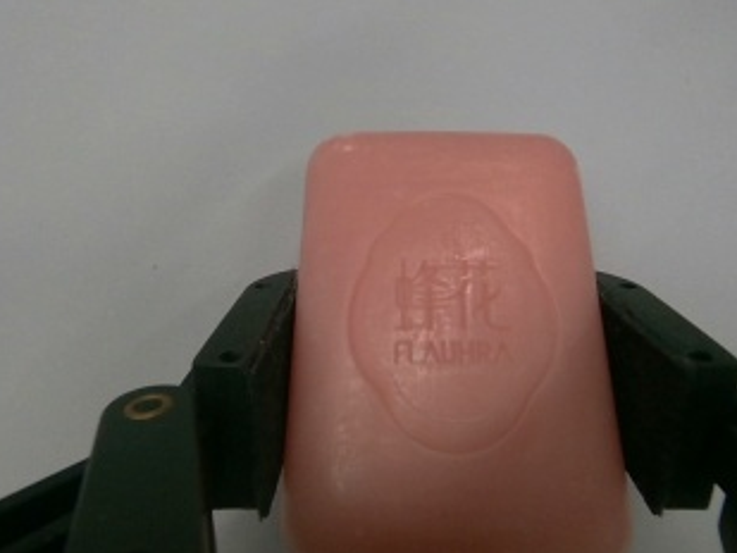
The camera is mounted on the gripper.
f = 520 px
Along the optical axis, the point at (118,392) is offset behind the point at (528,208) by 26 millimetres.
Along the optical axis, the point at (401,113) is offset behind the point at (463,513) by 65 millimetres.
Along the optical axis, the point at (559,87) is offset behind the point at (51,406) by 26 millimetres.
